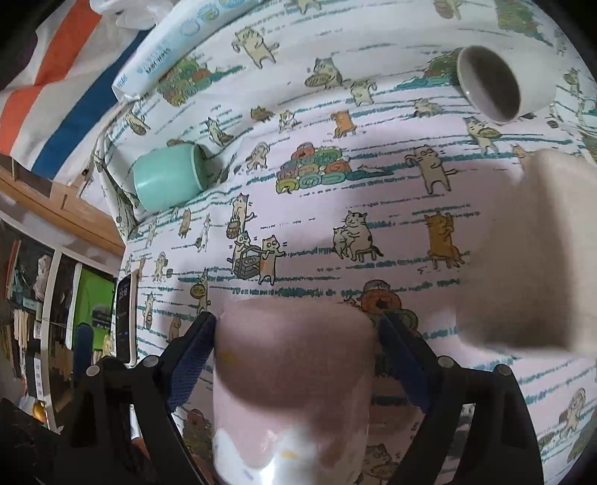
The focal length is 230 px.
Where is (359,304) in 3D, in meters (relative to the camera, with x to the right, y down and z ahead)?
(0.041, 0.036, 0.150)

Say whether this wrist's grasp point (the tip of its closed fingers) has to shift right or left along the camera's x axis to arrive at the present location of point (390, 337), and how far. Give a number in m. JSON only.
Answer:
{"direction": "right", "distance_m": 0.043}

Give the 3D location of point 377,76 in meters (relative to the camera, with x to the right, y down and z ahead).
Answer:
(0.085, -0.190, 0.184)

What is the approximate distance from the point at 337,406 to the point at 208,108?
312 millimetres

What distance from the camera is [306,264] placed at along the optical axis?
17.9cm

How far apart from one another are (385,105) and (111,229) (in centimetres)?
119.7

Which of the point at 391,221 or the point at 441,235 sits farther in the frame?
the point at 391,221

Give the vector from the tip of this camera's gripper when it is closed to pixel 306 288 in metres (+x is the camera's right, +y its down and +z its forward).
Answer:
(0.005, -0.008, 0.043)

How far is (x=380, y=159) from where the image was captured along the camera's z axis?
0.597 feet

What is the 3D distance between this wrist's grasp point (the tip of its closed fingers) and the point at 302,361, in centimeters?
4.1

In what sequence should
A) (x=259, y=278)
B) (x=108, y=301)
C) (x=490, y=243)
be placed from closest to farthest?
(x=490, y=243) → (x=259, y=278) → (x=108, y=301)

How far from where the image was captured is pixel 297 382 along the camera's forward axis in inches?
3.35

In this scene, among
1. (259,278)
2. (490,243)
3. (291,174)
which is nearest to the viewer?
(490,243)

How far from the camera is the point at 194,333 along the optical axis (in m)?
0.094

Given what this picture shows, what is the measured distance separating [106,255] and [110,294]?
0.230 metres

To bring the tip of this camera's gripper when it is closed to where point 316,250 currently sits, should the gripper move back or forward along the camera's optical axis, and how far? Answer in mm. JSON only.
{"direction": "forward", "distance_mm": 50}

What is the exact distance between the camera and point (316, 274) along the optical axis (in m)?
0.172

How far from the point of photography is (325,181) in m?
0.200

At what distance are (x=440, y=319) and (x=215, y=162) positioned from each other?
0.332 m

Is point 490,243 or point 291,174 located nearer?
point 490,243

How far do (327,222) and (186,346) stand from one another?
0.454ft

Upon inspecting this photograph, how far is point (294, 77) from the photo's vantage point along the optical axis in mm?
188

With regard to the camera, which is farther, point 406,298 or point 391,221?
point 391,221

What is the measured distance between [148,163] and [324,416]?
332mm

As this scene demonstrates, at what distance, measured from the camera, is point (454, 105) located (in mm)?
162

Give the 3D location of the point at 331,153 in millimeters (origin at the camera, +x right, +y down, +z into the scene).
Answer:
(32, -95, 206)

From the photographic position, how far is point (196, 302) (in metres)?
0.221
